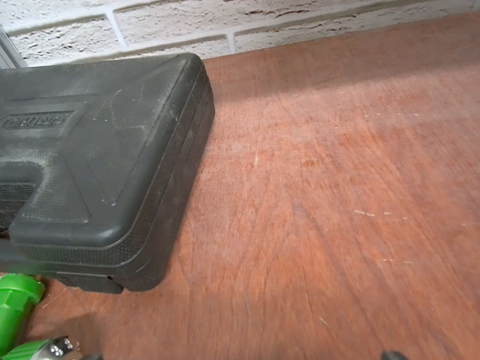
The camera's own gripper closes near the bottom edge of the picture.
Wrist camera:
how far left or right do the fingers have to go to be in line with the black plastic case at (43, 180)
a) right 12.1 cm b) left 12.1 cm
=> b
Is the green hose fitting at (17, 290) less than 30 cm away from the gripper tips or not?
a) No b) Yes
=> b
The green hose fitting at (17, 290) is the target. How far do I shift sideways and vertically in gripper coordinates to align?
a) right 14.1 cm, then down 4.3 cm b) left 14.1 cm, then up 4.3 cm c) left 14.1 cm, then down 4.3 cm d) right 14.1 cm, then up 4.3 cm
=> c
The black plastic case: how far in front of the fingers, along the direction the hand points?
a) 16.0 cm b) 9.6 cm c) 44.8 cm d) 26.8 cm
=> b
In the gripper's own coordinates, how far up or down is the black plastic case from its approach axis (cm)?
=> Up 1.6 cm
